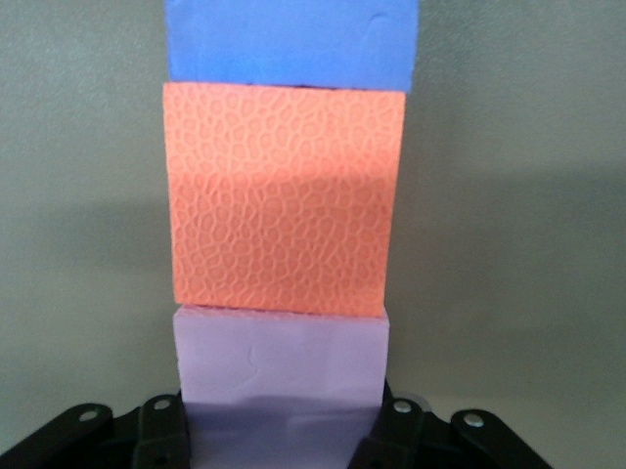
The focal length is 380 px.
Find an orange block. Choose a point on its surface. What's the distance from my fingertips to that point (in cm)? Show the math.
Where the fingertips would meet: pixel (292, 381), depth ~ 16.4 cm
Orange block: pixel (284, 173), depth ~ 8.6 cm
Ahead = object depth - fingertip depth = 8.6 - 16.4 = -7.8 cm
Right of the fingertips ~ 0.3 cm
Down from the fingertips ~ -7.7 cm
Straight-line distance = sqrt(ahead**2 + right**2 + down**2) = sqrt((-7.8)**2 + 0.3**2 + (-7.7)**2) = 11.0 cm
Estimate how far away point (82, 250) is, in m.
0.171
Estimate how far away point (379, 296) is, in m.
0.094
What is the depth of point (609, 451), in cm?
18.6
